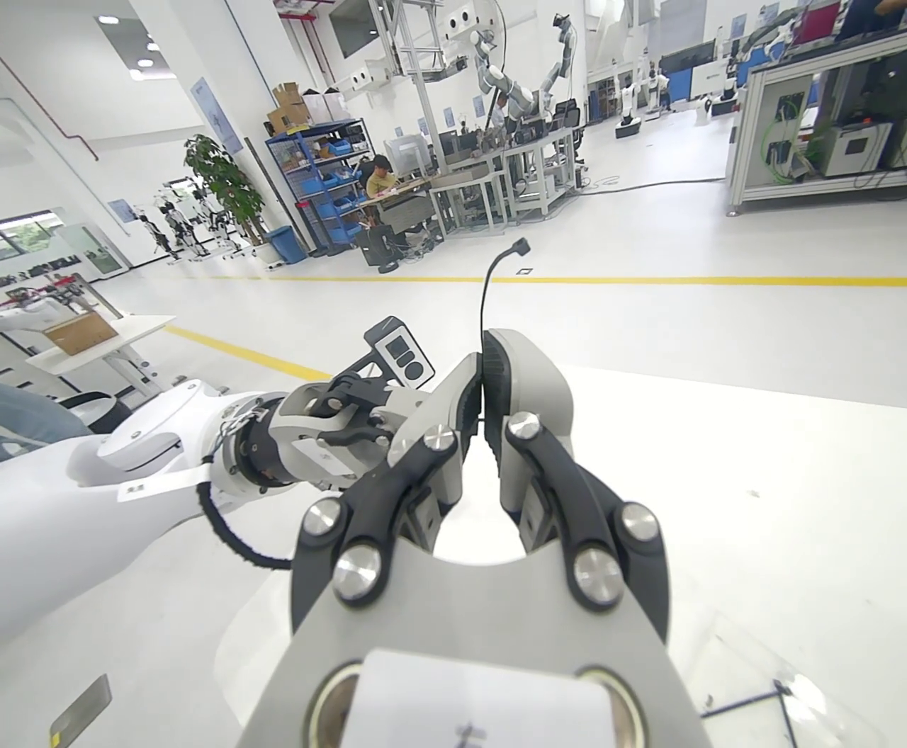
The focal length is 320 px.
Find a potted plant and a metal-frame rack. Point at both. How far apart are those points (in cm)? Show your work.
Potted plant: at (215, 170), depth: about 437.4 cm
Metal-frame rack: at (822, 106), depth: about 220.8 cm
Gap across the image: about 611.3 cm
Depth gap = 437.4 - 220.8 = 216.6 cm
Distance = sqrt(gap across the image^2 + depth gap^2) = sqrt(611.3^2 + 216.6^2) = 648.5 cm
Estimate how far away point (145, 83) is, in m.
4.851
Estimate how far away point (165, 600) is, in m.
1.140
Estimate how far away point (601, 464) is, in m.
0.436
